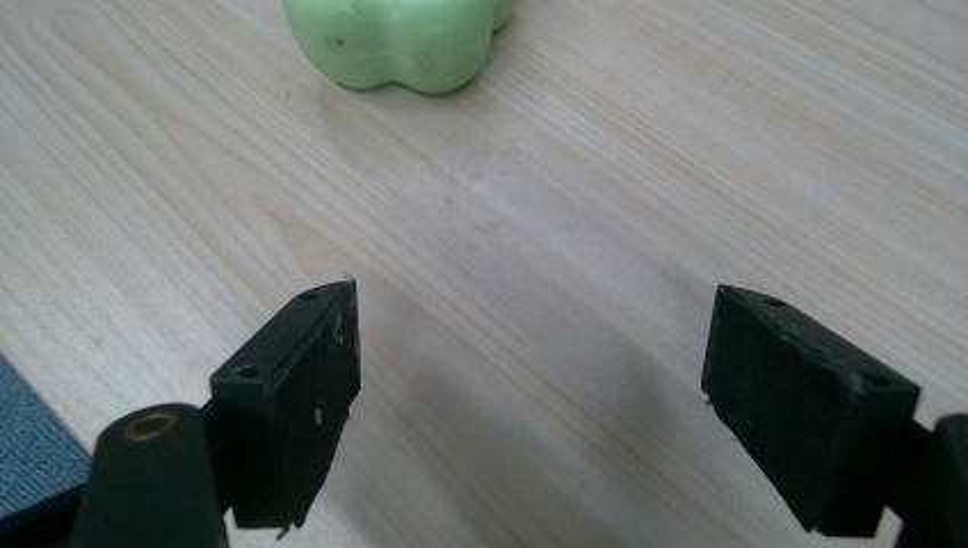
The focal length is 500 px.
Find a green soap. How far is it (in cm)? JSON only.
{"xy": [414, 42], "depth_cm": 11.9}
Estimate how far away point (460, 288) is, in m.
0.126
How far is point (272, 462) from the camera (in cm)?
6.4
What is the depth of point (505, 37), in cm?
15.2
